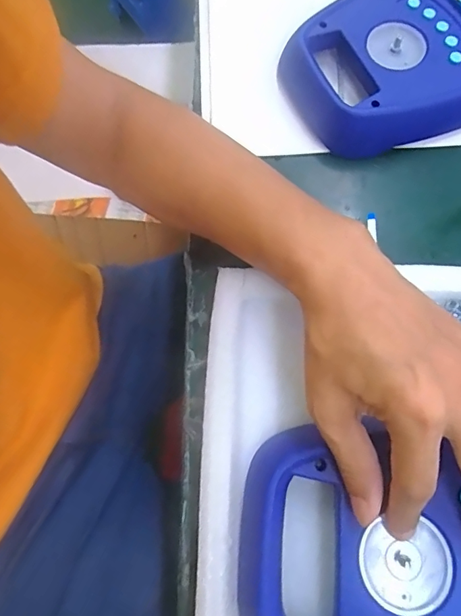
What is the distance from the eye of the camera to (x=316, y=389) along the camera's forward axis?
264 mm

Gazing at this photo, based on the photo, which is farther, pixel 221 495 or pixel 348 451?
pixel 221 495

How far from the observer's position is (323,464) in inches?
11.50

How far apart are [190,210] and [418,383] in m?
0.198

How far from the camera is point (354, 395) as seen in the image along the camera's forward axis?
0.830ft

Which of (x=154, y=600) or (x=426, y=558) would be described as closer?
(x=426, y=558)

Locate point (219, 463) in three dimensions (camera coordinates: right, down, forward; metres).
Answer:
(-0.007, 0.100, 0.313)

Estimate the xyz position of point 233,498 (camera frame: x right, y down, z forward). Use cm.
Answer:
(0.3, 12.0, 30.6)

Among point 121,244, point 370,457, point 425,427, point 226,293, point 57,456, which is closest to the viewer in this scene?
point 425,427

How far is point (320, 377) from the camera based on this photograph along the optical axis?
0.261 m

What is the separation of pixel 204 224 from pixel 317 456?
6.88 inches

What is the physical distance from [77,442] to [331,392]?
29.7 cm

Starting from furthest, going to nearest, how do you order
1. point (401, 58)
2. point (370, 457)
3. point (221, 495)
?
point (401, 58)
point (221, 495)
point (370, 457)

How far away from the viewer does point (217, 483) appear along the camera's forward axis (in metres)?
0.310

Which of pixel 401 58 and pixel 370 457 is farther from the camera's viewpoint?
pixel 401 58

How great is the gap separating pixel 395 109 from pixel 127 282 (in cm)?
35.0

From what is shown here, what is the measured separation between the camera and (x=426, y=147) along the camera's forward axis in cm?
40.4

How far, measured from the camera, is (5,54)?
0.276 m

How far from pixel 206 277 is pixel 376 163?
0.613 ft

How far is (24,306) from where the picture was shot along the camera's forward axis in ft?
1.245

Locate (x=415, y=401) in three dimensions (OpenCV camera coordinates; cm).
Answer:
(9.1, 4.5, 22.5)

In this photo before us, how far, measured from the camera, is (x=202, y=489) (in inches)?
12.23

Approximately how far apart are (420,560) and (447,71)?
1.256 ft
